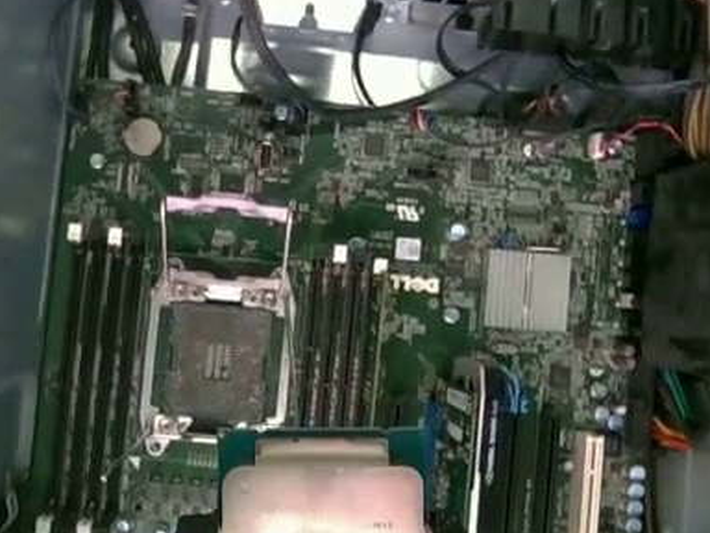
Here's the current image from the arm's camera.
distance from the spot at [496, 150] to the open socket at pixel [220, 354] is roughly one hundred eighty-three millimetres
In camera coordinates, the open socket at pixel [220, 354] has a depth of three hundred seventy-nine millimetres.
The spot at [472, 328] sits three hundred ninety-nine millimetres from the camera.
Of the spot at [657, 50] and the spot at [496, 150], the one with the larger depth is the spot at [496, 150].
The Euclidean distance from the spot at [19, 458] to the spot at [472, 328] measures two hundred forty-five millimetres.
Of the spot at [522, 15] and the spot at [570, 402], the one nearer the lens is the spot at [522, 15].
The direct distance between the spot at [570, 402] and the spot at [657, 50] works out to one hundred eighty-two millimetres.
